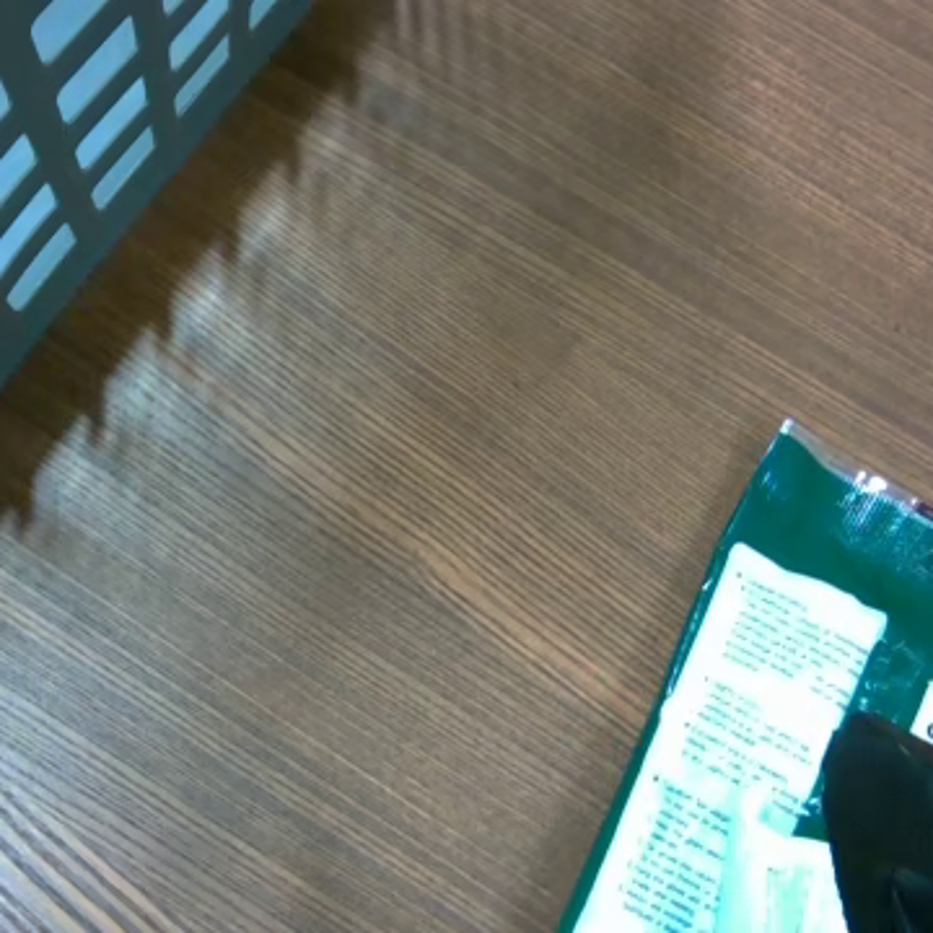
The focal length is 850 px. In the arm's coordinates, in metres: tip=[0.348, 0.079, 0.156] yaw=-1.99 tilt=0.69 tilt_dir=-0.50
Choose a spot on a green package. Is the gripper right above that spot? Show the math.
Green package: at (869, 610)
Going straight down, the gripper lands at: (354, 700)
Gap right in the picture ≈ 0.161 m
Gap up in the picture ≈ 0.029 m
Picture right, in the arm's axes = (cos(yaw), sin(yaw)) = (cos(-1.99), sin(-1.99)) = (-0.407, -0.913)
Picture up, in the arm's axes = (-sin(yaw), cos(yaw)) = (0.913, -0.407)
Move = gap right × picture right + gap up × picture up = 0.161 × (-0.407, -0.913) + 0.029 × (0.913, -0.407) = (-0.039, -0.159) m
Target = tip + move = (0.348, 0.079) + (-0.039, -0.159) = (0.309, -0.080) m
Distance to move = √((-0.039)² + (-0.159)²) = 0.164 m
Lined up (within 0.02 m)? 0.164 ≥ 0.02, so no
